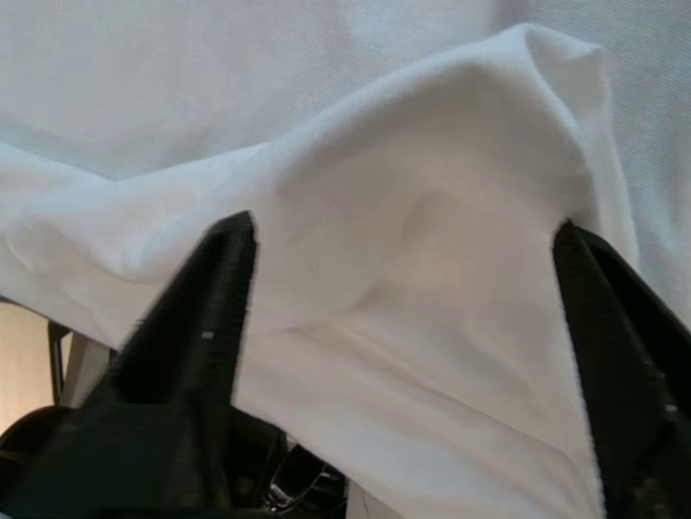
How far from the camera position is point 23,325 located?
3.862ft

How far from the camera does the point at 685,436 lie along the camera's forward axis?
7.6 cm

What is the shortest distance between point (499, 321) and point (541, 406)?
0.03 m

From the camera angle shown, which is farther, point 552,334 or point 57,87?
point 57,87

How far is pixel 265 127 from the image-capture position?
15.3 cm

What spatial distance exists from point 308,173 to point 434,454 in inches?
3.74

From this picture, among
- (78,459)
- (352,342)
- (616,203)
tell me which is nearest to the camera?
(78,459)

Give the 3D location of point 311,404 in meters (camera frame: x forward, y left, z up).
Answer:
(0.193, 0.011, -0.048)

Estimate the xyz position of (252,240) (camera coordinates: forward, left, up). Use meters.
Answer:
(0.119, 0.019, 0.004)

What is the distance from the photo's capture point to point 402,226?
151 millimetres

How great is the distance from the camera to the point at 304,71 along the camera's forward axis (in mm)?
146

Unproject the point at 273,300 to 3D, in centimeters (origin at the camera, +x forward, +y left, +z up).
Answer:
(16.3, 2.0, -1.1)

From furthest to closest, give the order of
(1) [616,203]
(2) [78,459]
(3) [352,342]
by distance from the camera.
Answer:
(3) [352,342]
(1) [616,203]
(2) [78,459]

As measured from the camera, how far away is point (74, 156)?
19.4cm

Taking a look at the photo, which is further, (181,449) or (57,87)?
(57,87)

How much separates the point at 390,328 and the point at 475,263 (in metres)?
0.03

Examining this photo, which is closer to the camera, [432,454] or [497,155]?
[497,155]

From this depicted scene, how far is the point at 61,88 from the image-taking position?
0.616ft

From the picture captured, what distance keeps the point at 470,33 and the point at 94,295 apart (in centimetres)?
14.3

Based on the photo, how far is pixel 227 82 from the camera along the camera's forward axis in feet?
0.52

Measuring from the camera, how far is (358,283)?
16.1cm

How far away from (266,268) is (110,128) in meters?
0.07

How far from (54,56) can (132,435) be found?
154 millimetres
